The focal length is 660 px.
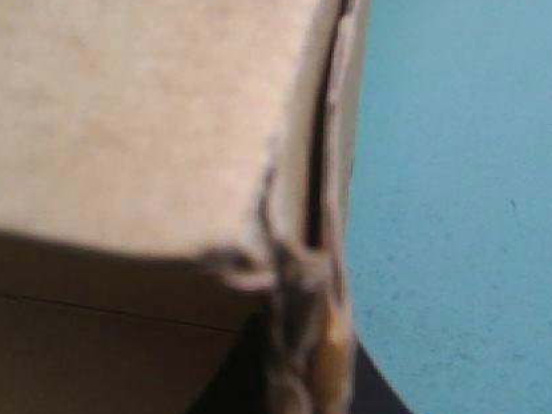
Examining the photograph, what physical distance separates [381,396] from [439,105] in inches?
10.00

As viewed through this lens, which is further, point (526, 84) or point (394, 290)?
point (526, 84)

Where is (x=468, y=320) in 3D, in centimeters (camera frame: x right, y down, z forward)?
(7.8, 4.6, 26.7)

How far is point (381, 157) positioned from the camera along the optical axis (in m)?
0.308

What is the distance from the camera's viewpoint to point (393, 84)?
13.02 inches

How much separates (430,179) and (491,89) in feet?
0.212

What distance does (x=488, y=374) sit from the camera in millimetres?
256

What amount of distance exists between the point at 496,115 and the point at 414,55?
2.12 inches

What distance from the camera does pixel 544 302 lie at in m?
0.270

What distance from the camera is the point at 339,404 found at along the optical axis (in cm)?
8.9

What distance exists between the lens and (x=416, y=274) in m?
0.278

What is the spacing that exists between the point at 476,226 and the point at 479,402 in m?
0.076

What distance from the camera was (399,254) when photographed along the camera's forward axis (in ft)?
0.926

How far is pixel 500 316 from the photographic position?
0.878 ft

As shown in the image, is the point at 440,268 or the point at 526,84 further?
the point at 526,84

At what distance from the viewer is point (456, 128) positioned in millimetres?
316

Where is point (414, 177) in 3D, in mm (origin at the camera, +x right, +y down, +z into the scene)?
(64, -14, 303)

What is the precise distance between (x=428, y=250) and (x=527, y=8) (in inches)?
6.41

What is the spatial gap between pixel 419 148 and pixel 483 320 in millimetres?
87

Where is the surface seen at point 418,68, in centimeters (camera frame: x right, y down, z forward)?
(7.3, -7.1, 33.6)
